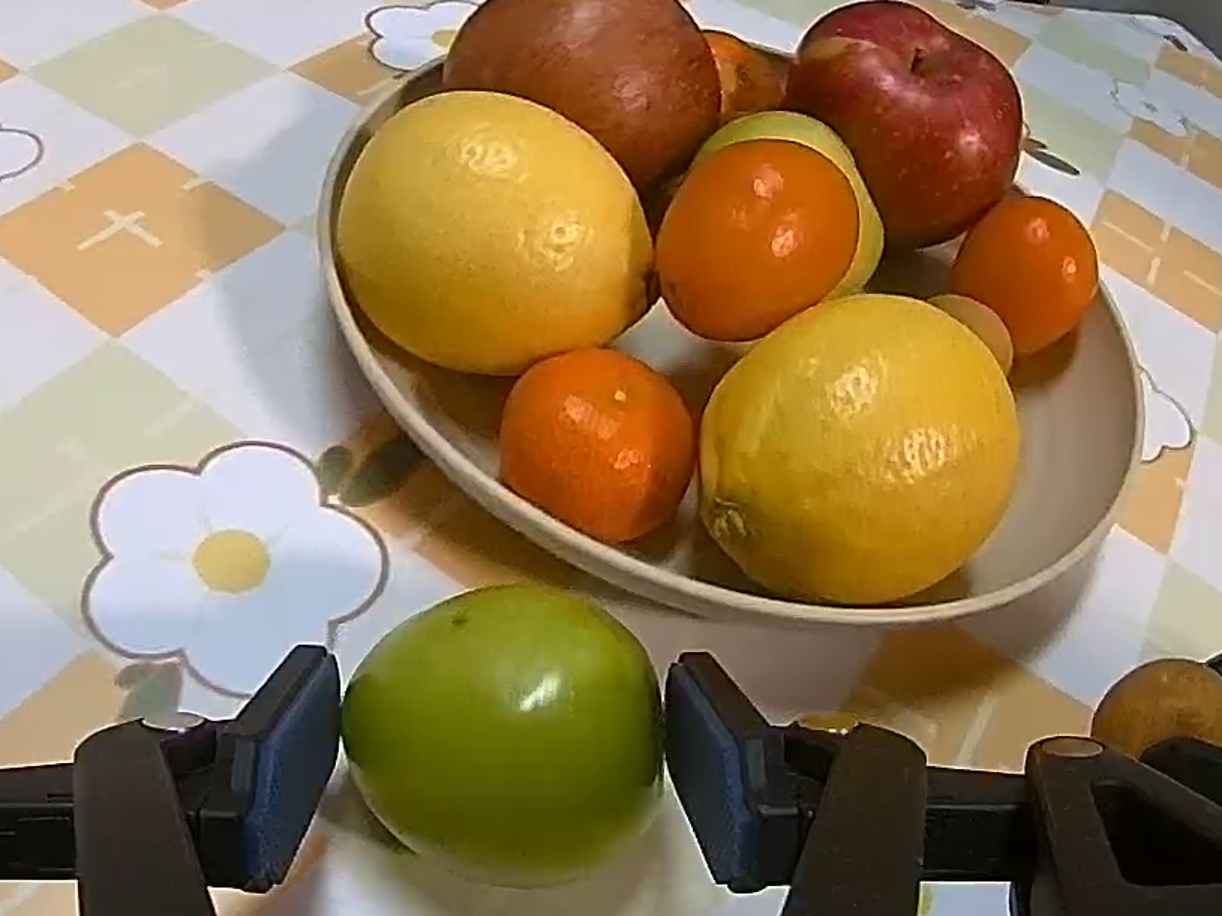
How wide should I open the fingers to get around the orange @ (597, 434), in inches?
1.4 in

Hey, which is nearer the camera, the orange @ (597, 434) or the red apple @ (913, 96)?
the orange

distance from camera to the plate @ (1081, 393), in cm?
24.6 cm

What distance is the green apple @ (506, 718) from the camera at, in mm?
136 mm

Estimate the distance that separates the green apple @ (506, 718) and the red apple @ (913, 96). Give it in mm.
188 mm

